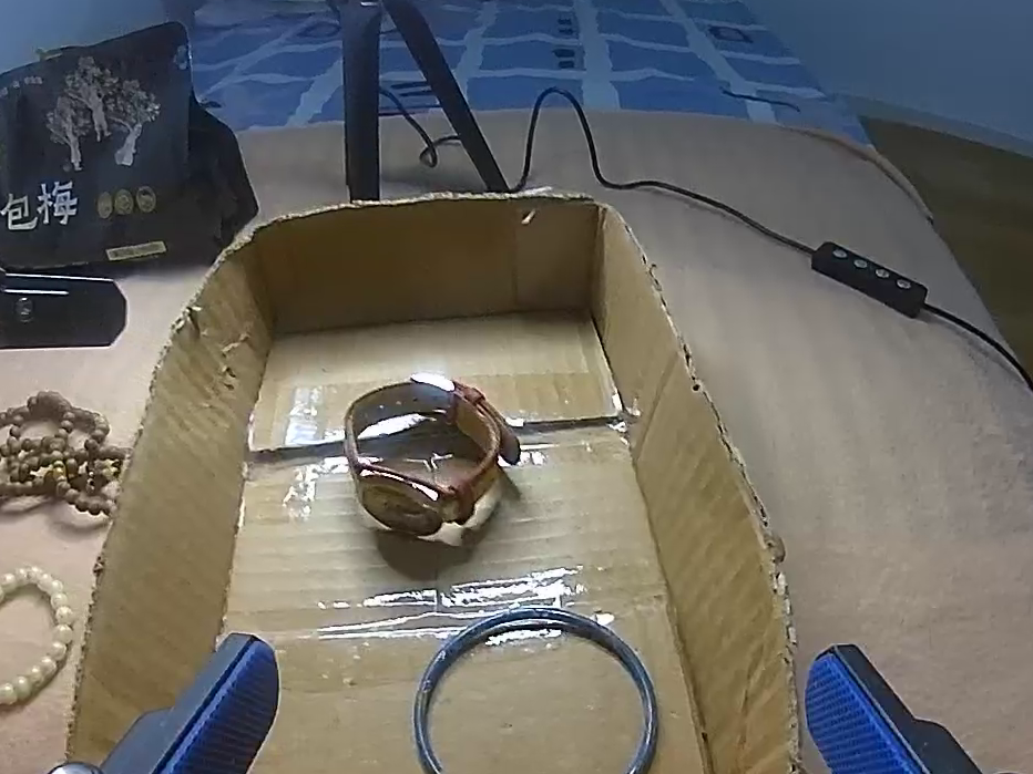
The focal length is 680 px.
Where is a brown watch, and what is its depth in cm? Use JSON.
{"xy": [416, 505], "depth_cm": 22.5}
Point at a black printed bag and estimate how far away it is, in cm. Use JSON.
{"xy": [83, 155], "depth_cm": 33.2}
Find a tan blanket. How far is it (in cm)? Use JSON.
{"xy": [927, 499], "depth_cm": 25.3}
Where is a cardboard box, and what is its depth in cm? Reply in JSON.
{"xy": [631, 519], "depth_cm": 24.5}
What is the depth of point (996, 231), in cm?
110.8
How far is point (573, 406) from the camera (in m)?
0.278
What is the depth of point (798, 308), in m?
0.338
